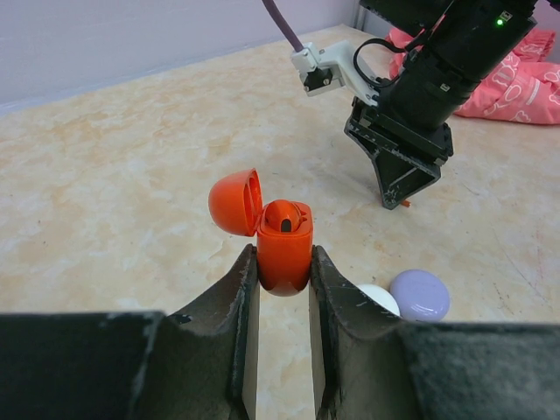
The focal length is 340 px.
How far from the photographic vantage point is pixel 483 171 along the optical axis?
44.7 cm

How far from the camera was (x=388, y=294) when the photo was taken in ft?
0.937

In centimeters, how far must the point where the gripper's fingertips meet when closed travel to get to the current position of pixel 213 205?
4.3

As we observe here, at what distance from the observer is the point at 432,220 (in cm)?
37.7

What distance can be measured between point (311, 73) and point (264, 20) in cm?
48.2

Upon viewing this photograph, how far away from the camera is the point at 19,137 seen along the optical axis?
443 millimetres

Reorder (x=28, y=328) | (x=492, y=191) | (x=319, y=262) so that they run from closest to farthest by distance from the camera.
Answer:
(x=28, y=328), (x=319, y=262), (x=492, y=191)

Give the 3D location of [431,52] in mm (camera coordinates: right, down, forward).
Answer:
(114, -122, 262)

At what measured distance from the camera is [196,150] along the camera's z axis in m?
0.444

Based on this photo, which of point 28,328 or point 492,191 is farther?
point 492,191

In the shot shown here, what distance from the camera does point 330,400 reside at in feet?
0.257

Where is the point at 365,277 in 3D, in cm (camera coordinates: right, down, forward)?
(7.6, 6.3, 31.9)

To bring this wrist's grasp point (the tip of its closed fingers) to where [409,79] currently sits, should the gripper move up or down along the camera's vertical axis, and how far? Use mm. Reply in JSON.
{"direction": "up", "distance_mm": 128}

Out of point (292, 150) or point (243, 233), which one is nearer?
point (243, 233)

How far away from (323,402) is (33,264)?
0.326 meters

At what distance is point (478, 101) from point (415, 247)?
1.028 ft

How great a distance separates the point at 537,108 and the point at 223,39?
1.821ft

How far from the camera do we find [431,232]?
14.35 inches

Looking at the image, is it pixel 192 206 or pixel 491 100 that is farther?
pixel 491 100

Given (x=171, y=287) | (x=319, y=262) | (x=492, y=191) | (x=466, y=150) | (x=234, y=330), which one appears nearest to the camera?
(x=234, y=330)

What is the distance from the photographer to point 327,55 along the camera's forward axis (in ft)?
0.985

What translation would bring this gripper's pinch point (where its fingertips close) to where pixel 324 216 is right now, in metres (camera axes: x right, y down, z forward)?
(0.042, -0.013, 0.224)

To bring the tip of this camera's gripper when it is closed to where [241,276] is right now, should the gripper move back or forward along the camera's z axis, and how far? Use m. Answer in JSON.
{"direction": "back", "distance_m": 0.043}

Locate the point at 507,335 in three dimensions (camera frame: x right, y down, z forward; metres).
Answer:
(0.022, 0.012, 0.034)

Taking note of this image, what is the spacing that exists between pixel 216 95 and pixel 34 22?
25.8cm

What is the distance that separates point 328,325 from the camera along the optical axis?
3.10 inches

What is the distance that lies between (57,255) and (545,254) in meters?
0.486
